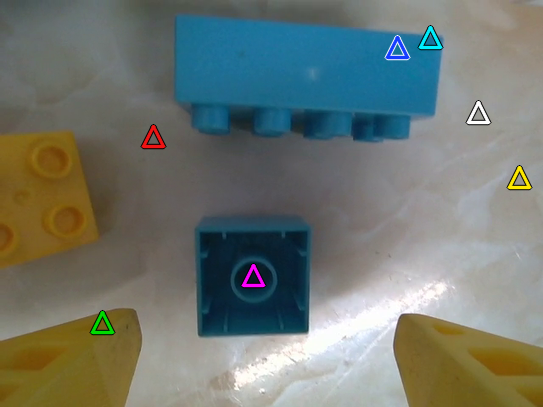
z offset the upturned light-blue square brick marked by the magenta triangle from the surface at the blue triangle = 24 mm.
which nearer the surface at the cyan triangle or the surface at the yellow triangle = The surface at the cyan triangle.
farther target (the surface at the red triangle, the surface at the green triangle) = The surface at the red triangle.
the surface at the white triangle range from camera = 114 mm.
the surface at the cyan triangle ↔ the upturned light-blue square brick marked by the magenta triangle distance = 79 mm.
